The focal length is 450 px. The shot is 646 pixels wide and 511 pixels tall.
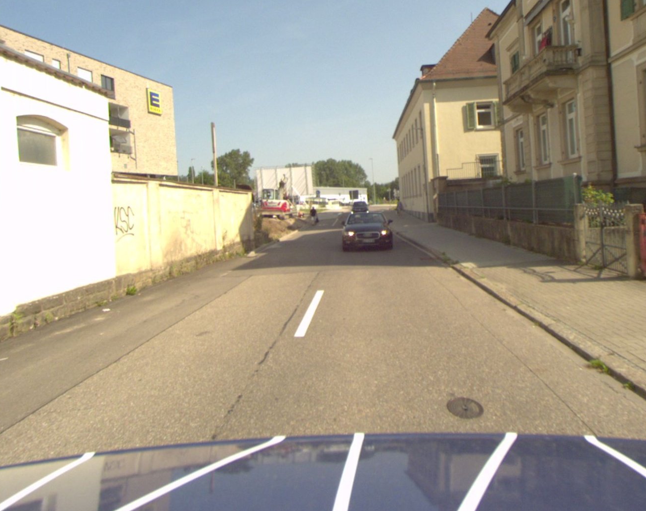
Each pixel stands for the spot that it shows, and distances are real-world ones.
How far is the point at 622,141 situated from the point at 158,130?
5642cm

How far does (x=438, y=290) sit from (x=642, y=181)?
7608 millimetres

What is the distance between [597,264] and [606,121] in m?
6.87

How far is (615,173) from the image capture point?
12690mm

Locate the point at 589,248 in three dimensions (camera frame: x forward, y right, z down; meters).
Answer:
(8.39, 5.23, -0.14)

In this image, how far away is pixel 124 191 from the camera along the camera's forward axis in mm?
9626

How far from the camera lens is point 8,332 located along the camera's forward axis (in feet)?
21.8

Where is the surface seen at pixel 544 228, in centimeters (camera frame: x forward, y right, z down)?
(1047, 542, -65)

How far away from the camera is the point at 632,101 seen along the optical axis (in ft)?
37.9

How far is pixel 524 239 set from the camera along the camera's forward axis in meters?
11.7

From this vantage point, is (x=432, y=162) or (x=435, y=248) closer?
(x=435, y=248)

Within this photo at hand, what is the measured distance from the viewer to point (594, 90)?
41.2 ft

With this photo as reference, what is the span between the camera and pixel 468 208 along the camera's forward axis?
60.2 ft

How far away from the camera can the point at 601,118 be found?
12622mm

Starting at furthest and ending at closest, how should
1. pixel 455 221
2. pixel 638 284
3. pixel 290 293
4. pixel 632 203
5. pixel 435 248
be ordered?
pixel 455 221
pixel 435 248
pixel 632 203
pixel 290 293
pixel 638 284

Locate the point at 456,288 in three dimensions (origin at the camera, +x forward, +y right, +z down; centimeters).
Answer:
(851, 258, 62)

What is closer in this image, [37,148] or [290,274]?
[37,148]

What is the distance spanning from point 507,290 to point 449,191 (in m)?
19.3

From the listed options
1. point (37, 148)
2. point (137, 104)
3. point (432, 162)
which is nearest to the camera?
point (37, 148)

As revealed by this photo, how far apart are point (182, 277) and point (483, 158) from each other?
22.5 metres

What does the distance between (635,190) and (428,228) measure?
549 inches

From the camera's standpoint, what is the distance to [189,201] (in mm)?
13034

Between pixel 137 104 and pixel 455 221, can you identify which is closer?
pixel 455 221
